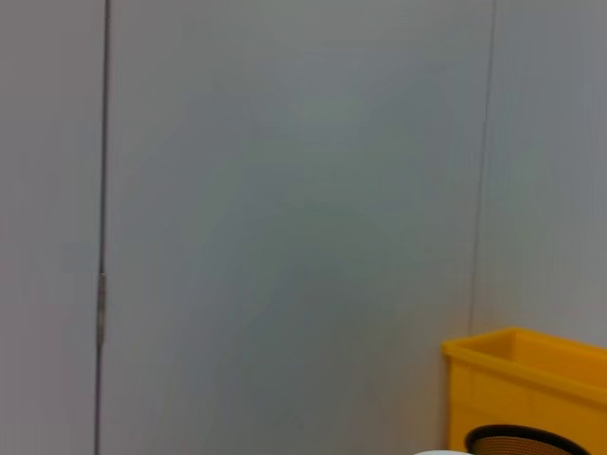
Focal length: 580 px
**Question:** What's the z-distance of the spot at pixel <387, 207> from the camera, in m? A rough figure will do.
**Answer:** That's 0.53m.

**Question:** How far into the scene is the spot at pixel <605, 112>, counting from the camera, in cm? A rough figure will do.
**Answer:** Around 78cm.

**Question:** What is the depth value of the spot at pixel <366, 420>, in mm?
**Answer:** It's about 531mm away.

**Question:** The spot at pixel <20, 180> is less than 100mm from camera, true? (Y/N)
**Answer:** N

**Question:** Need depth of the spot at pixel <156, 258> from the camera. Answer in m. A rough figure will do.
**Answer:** The spot at pixel <156, 258> sits about 0.40m away.

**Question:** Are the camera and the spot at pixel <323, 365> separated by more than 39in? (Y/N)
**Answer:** N

